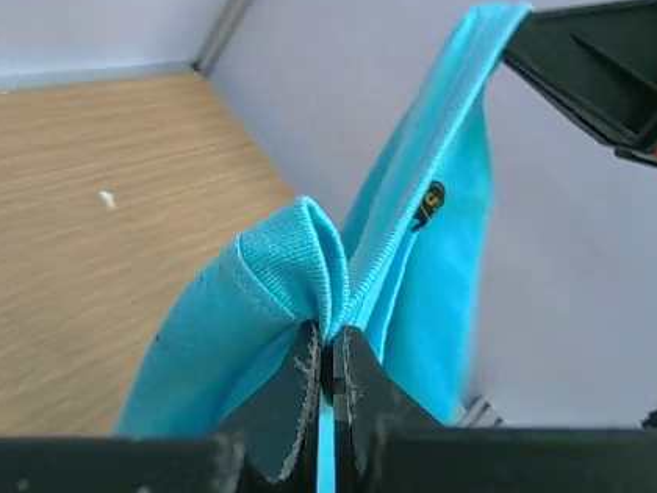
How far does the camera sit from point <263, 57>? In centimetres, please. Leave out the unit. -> 101.5
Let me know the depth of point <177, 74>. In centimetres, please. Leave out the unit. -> 100.4
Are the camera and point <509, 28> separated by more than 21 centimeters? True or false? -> True.
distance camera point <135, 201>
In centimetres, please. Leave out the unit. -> 79.8
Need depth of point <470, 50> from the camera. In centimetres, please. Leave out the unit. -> 25.6
